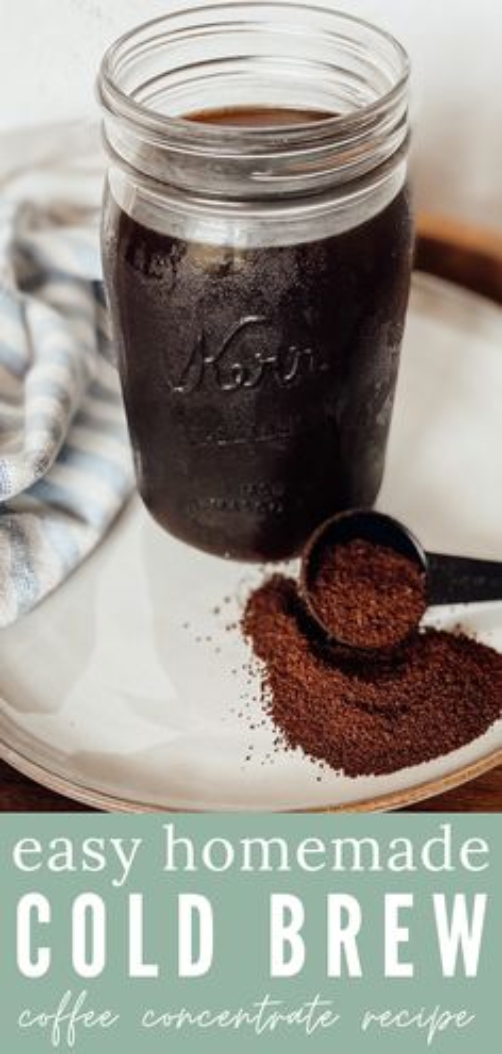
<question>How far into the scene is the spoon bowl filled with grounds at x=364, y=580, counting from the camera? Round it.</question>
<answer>~0.53 m</answer>
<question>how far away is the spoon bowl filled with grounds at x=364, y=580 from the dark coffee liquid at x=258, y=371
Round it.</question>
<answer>~0.07 m</answer>
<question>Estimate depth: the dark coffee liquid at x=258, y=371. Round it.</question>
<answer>~0.50 m</answer>
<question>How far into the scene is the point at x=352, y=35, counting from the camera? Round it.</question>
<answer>~0.53 m</answer>
